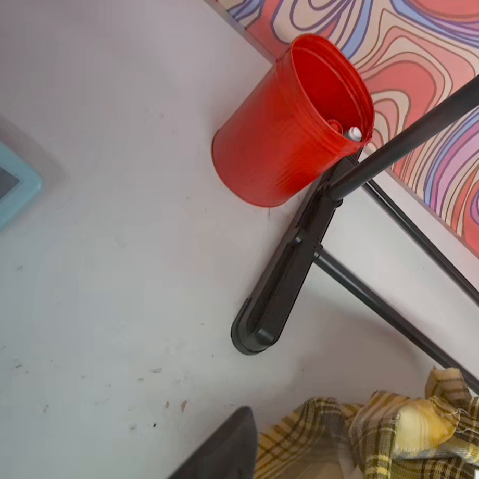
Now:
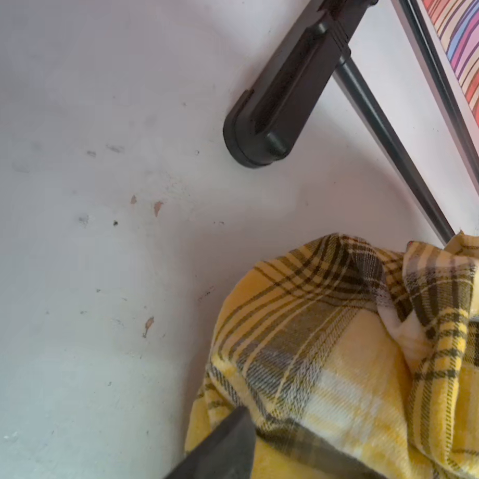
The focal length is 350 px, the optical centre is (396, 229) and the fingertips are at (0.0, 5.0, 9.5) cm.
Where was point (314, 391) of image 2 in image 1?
out of view
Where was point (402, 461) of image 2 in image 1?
out of view
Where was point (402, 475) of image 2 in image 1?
out of view
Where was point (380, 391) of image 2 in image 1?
out of view
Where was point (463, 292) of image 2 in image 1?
[384, 440]
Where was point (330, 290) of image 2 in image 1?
[311, 448]
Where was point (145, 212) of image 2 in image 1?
[175, 411]
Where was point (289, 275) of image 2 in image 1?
[279, 441]
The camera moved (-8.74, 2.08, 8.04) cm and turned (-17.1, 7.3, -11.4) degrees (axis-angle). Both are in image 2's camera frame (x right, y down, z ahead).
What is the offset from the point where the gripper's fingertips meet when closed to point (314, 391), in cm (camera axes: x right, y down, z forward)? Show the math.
Match in image 1: out of view, so can't triangulate
Estimated depth: about 15.3 cm
Right of the camera: about -3.6 cm
Down from the camera: about 6.7 cm
From the fingertips = (right, down, depth) - fingertips = (-3.6, 6.7, 15.3) - (0.0, 5.0, 9.5) = (-3.6, 1.7, 5.8) cm
Would the fingertips close on that exact spot? no
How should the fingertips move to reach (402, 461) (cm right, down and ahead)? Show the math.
Match in image 1: out of view, so can't triangulate
Estimated depth: about 14.5 cm
Right of the camera: about 0.2 cm
Down from the camera: about 9.0 cm
From the fingertips = (right, down, depth) - fingertips = (0.2, 9.0, 14.5) - (0.0, 5.0, 9.5) = (0.2, 4.0, 5.0) cm
Would the fingertips close on that exact spot? no
